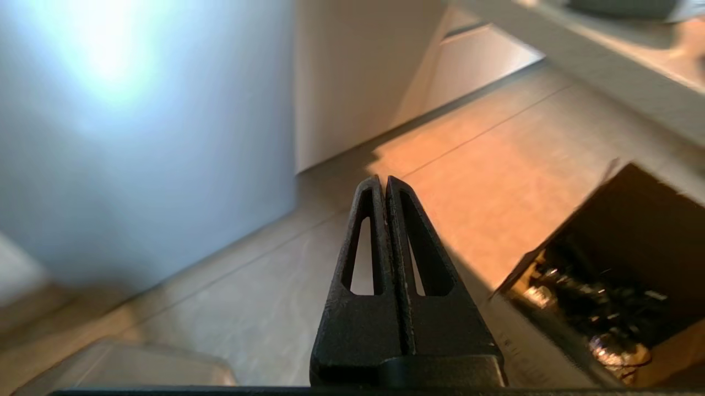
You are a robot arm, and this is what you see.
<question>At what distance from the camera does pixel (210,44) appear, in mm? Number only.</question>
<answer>624</answer>
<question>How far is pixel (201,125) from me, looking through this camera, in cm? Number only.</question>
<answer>72.3</answer>
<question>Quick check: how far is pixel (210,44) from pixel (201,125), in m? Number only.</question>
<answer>0.170</answer>
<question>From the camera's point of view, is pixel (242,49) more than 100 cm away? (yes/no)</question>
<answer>No</answer>
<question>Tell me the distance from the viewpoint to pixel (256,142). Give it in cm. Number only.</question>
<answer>85.6</answer>
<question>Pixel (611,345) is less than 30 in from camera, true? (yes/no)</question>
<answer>No</answer>
